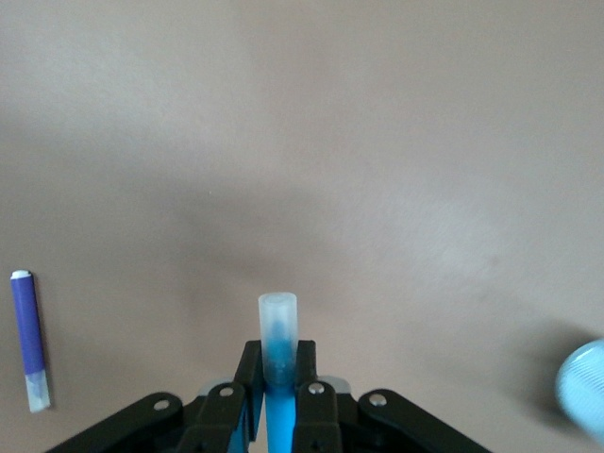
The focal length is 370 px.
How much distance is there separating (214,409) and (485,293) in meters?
0.280

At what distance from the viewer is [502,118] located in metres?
0.310

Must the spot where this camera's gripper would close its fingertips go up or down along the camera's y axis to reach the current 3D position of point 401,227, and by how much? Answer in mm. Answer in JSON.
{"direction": "up", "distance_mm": 60}

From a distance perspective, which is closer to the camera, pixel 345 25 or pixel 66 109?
pixel 345 25

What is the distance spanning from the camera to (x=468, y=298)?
1.046 feet

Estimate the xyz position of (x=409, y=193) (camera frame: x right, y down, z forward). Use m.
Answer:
(0.091, -0.030, 0.318)

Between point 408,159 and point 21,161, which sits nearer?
point 408,159

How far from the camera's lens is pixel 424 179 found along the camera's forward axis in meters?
0.317

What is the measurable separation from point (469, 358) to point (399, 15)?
1.002 feet

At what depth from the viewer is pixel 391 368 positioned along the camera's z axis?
0.326 metres

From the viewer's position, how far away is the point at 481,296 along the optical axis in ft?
1.043

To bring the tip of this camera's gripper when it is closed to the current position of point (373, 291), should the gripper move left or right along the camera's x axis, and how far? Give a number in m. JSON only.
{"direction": "right", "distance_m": 0.072}

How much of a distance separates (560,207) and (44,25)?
48.8 cm

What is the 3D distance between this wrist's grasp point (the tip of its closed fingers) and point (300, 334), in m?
0.171

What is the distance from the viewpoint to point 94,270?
0.341 metres

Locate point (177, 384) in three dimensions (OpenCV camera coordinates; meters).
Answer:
(-0.118, 0.147, 0.340)

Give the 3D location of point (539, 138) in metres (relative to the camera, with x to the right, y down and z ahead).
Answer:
(0.201, -0.077, 0.309)

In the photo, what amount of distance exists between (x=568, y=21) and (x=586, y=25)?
0.015 metres

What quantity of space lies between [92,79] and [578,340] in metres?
0.491

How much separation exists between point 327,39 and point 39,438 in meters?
0.464

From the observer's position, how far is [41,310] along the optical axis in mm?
346

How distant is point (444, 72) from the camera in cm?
31.2

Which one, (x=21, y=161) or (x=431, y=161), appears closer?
(x=431, y=161)

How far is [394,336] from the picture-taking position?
32.5 centimetres

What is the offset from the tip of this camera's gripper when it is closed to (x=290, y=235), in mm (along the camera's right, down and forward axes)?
(-2, -53, 163)
